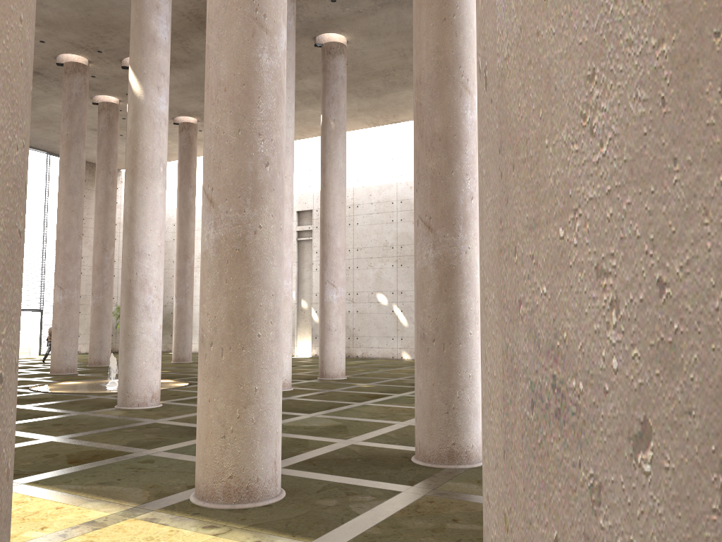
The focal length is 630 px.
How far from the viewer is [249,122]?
19.2 ft

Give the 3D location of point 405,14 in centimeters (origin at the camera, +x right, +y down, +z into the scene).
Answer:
(127, -738, 1800)

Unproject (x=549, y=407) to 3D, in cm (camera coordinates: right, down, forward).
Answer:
(35, 25, 115)

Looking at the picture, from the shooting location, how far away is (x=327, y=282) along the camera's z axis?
61.3 ft

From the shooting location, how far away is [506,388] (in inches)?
49.6

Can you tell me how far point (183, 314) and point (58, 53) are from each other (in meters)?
10.9

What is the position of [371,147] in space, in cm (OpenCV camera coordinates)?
(49, -596, 3010)

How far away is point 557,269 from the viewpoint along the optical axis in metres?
1.15

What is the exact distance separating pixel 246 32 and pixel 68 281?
16.8 metres

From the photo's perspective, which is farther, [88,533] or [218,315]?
[218,315]

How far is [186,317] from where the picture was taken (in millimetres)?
26359

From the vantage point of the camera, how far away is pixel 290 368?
15.5 m

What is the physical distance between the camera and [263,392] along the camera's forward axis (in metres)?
5.72

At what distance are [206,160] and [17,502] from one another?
357 centimetres

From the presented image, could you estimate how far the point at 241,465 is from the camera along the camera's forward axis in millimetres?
5581

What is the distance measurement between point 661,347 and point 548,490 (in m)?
0.33

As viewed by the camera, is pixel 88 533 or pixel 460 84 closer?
pixel 88 533

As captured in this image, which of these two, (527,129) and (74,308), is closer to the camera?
(527,129)

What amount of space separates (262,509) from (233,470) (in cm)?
43

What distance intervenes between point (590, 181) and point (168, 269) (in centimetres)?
3672

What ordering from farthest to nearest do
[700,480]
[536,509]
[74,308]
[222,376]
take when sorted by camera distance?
[74,308] → [222,376] → [536,509] → [700,480]

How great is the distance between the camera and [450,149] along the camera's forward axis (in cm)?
741

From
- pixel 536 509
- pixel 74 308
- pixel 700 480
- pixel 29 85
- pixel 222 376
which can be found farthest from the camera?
pixel 74 308
